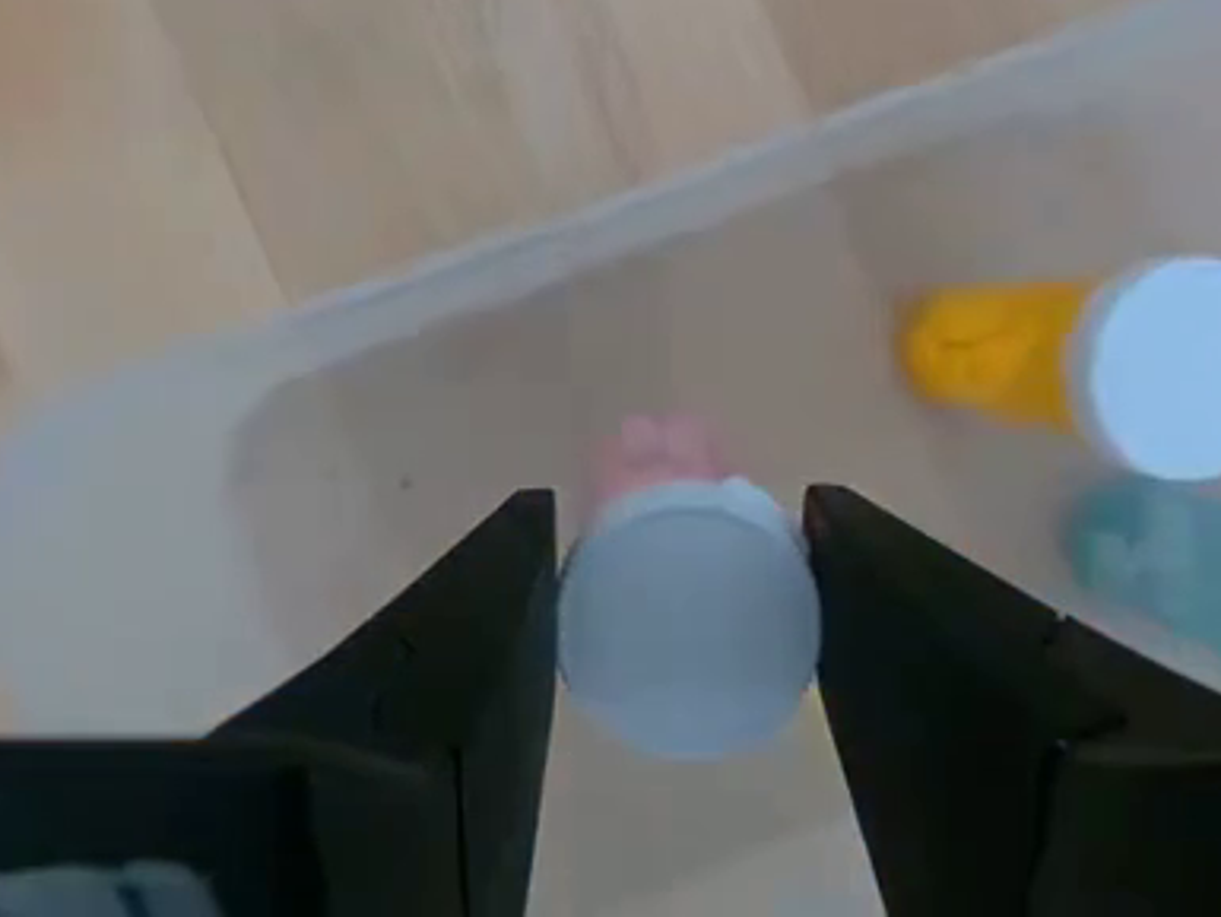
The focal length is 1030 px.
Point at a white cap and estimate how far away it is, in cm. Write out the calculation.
Position in the image: (1187, 350)
Endpoints: (1184, 258), (1184, 480)
Apparent size = 480 − 258 = 222 px
Actual size ≈ 2.6 cm
Depth = focal length × actual size ÷ apparent size = 1030 × 2.6 ÷ 222 = 12.1 cm
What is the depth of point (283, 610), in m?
0.173
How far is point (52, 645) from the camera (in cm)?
17.0
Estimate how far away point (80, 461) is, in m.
0.169
